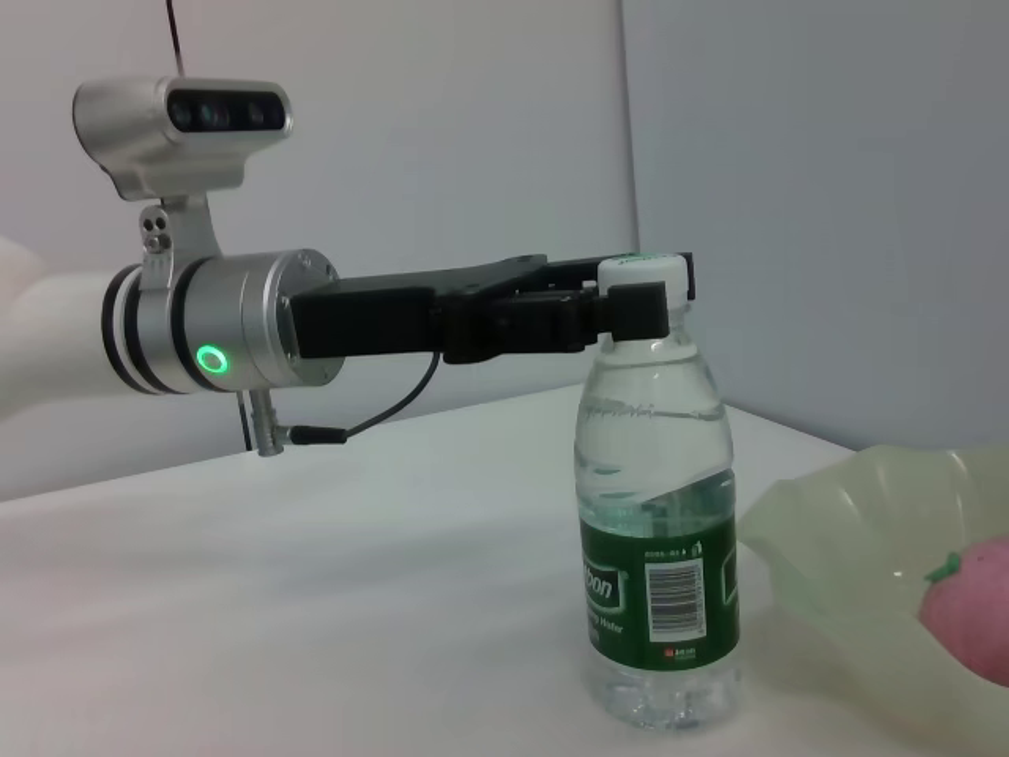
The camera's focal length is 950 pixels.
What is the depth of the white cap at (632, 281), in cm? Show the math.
Real span ≈ 3.1 cm
Edges: (598, 281), (688, 281)
Span in pixels = 688 − 598 = 90 px
Depth = focal length × real span / span in pixels = 950 × 3.1 / 90 = 32.7 cm
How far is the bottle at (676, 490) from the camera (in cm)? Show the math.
Real span ≈ 5.7 cm
Edges: (578, 496), (734, 488)
Span in pixels = √((734 − 578)² + (496 − 488)²) = 156 px
Depth = focal length × real span / span in pixels = 950 × 5.7 / 156 = 34.7 cm
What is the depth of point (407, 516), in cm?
59.4
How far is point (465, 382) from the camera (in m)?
0.84
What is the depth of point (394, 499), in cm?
62.7
